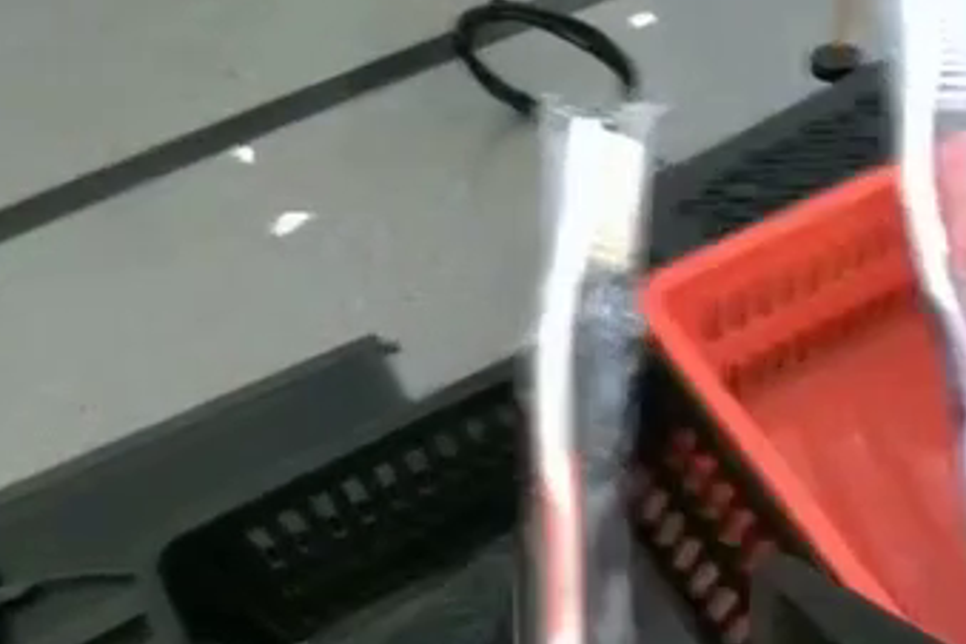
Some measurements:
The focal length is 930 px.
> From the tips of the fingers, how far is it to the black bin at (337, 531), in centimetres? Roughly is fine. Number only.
9
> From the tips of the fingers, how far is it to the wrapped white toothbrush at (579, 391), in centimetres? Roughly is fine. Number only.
7
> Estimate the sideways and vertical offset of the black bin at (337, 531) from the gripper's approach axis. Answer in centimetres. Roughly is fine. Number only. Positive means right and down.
[-5, 3]
